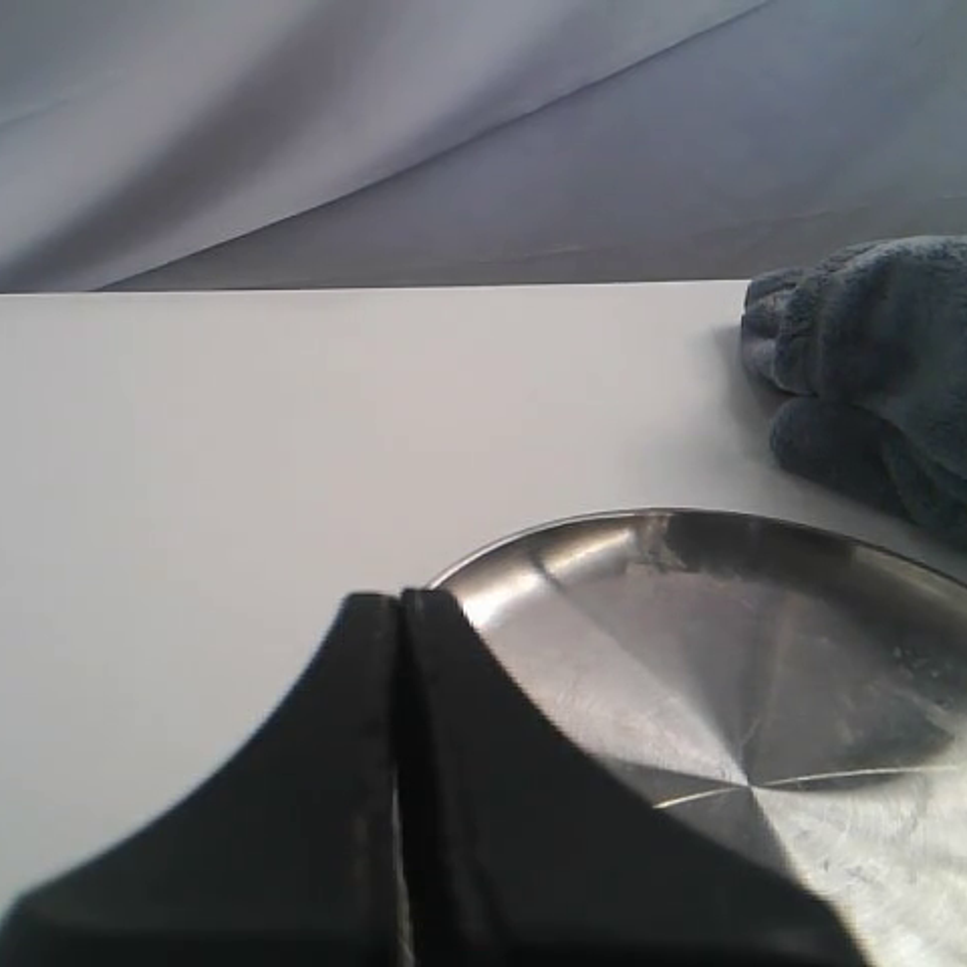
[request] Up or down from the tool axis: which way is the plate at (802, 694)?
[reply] down
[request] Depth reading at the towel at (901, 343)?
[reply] 40.6 centimetres
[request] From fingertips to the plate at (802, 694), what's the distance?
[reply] 26.5 centimetres
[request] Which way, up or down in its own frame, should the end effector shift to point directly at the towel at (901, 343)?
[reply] down
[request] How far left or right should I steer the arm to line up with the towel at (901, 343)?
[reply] 20.6 centimetres to the right
